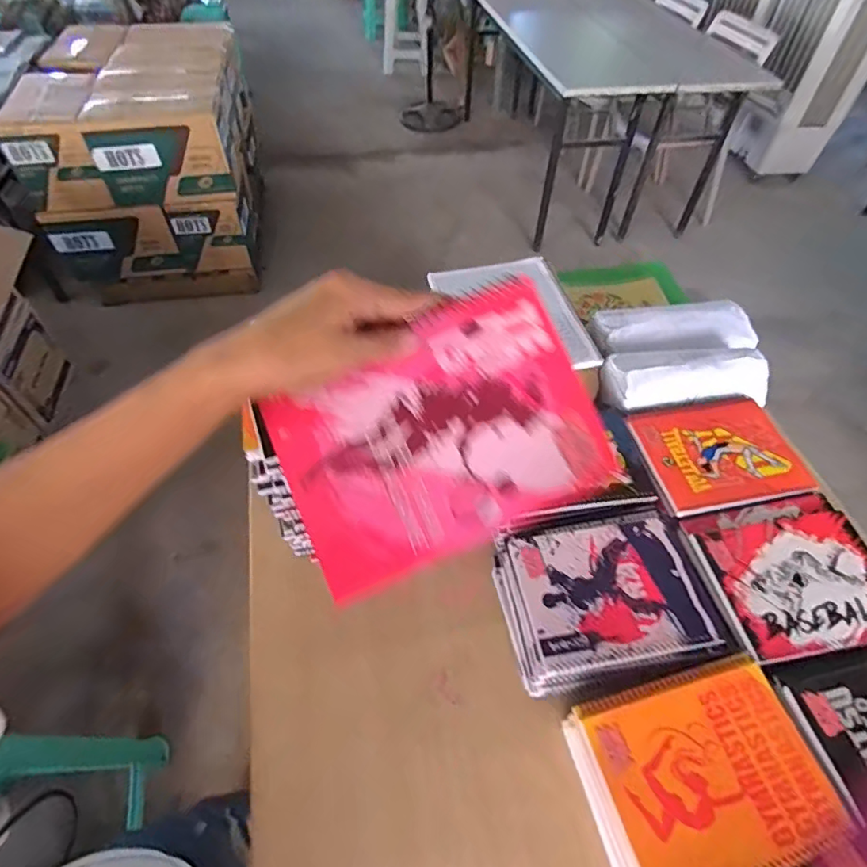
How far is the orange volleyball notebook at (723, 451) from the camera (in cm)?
69.0
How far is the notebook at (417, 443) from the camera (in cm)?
32.2
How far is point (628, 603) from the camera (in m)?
0.556
